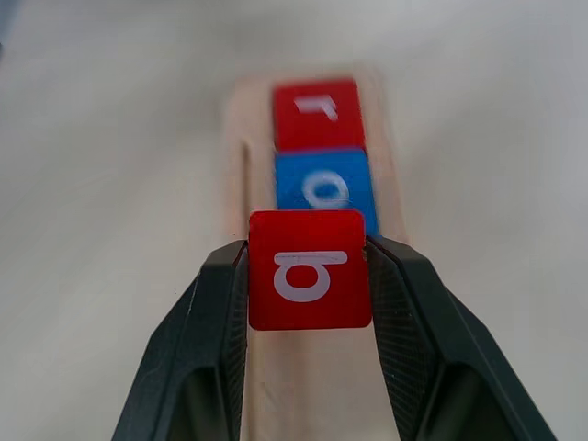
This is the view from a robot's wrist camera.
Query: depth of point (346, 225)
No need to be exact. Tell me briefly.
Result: Roughly 99 mm.
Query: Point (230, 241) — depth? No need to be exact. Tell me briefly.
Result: Approximately 127 mm.
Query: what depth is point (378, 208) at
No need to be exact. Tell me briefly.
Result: 124 mm or so.
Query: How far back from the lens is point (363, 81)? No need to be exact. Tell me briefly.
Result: It's roughly 147 mm from the lens.
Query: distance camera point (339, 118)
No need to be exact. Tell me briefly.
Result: That's 132 mm.
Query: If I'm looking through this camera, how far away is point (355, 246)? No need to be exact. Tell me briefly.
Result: Looks like 98 mm.
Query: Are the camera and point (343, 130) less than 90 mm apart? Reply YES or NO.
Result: NO
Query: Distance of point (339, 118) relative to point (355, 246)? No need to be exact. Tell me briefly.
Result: I'd say 55 mm.
